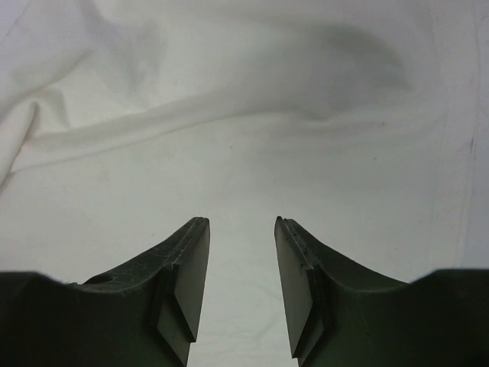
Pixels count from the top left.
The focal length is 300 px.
(1) Follow the gripper's pointing line: does it get within 20 millimetres of the cloth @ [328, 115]? Yes or no?
Solution: no
(2) What forward advance puts the fingertips level with the cloth?
Solution: ~79 millimetres
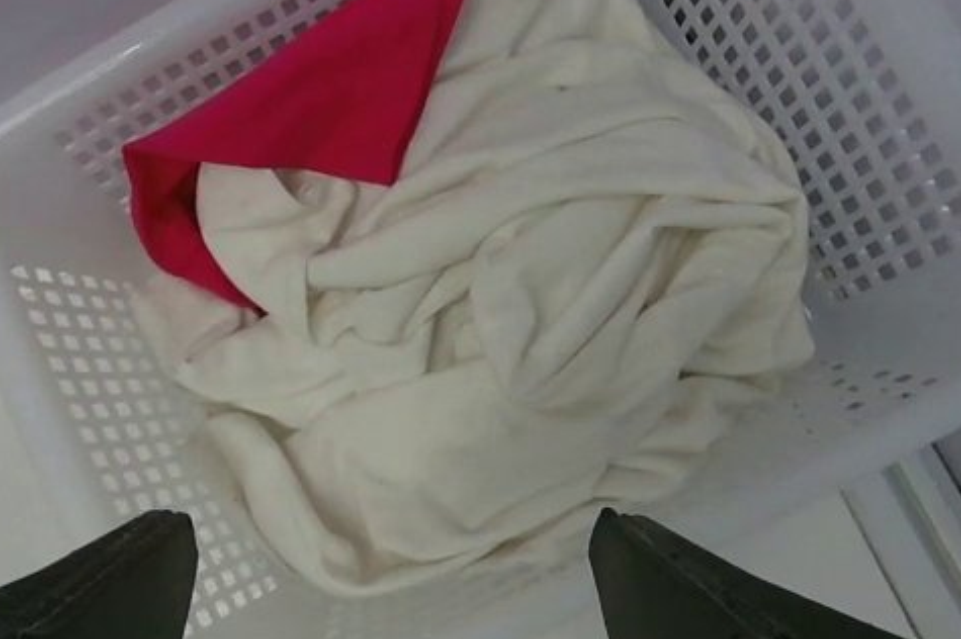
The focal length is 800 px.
(3) What forward advance puts the fingertips level with the white basket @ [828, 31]?
Solution: ~220 millimetres
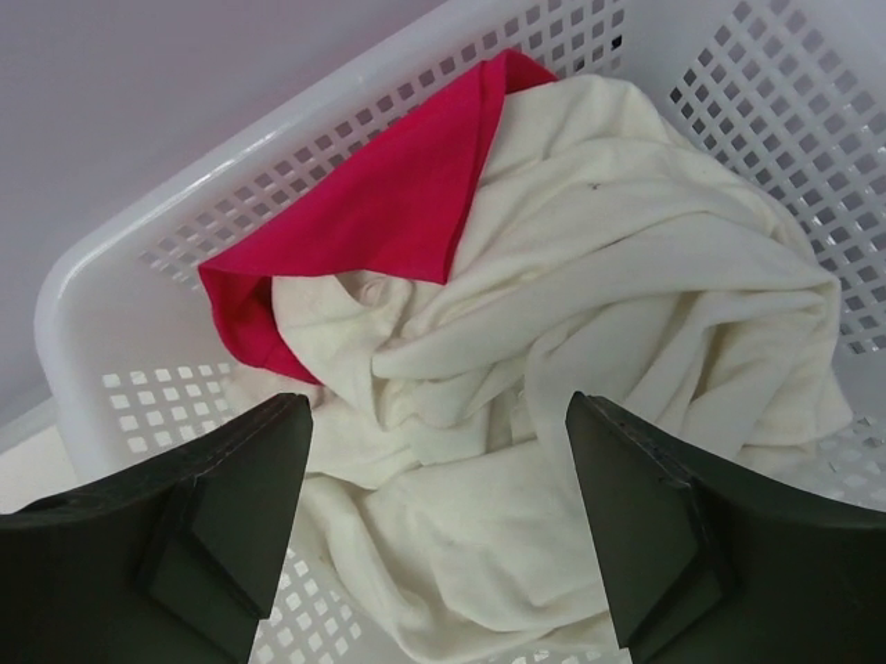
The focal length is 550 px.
(4) What forward advance puts the fingertips level with the white basket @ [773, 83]?
Solution: ~151 millimetres
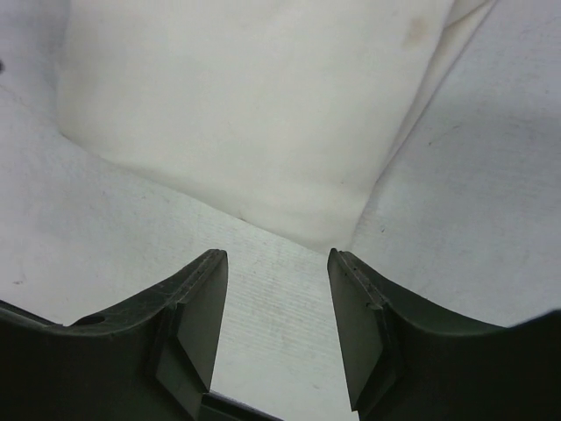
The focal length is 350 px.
(5) What forward advance puts the fingertips level with the fabric @ [267, 109]?
Solution: ~139 millimetres
